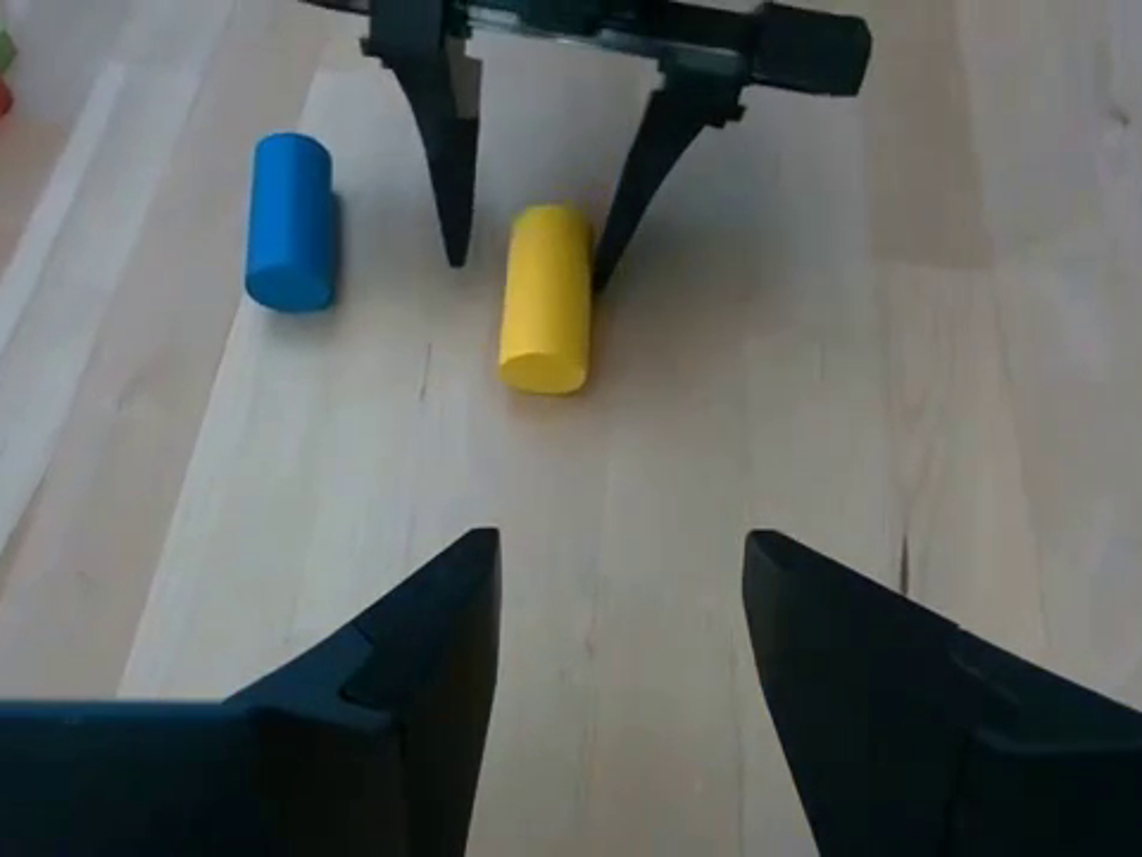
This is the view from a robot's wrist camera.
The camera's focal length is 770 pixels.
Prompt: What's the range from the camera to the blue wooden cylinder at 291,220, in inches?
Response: 10.5 in.

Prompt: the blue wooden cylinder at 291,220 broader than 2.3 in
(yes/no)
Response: No.

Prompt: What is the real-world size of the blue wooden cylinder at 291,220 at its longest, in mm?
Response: 67 mm.

